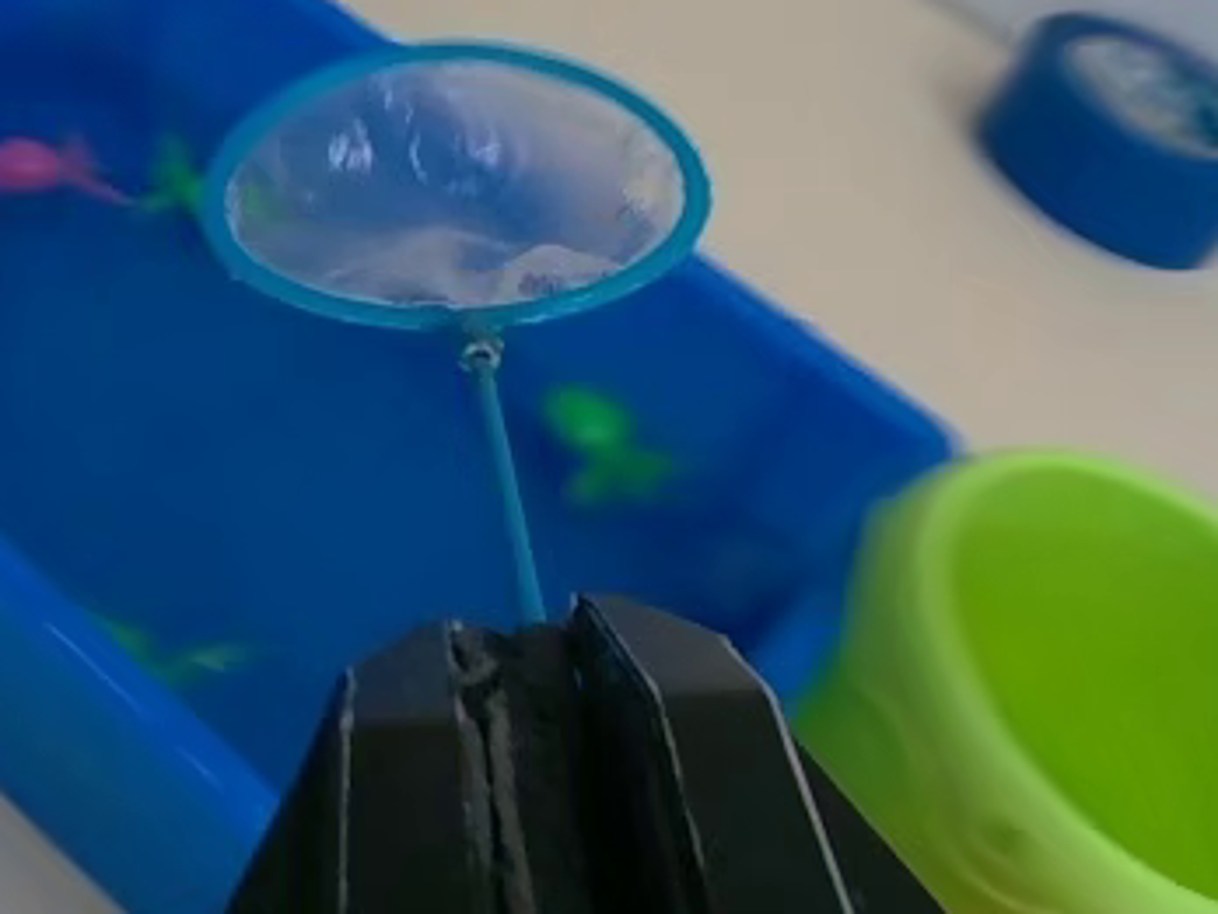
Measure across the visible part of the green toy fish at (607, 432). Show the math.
Actual size ≈ 3.1 cm
Edge pixels: (595, 391), (626, 499)
Apparent size = √((626 - 595)² + (499 - 391)²) = 112 px
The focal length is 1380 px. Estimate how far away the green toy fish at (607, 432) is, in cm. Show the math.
Depth = focal length · actual size / apparent size = 1380 · 3.1 / 112 = 38.2 cm
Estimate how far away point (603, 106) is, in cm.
23.7
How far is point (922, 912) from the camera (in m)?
0.06
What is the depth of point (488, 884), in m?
0.07
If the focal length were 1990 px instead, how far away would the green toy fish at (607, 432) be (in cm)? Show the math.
Depth = focal length · actual size / apparent size = 1990 · 3.1 / 112 = 55.1 cm
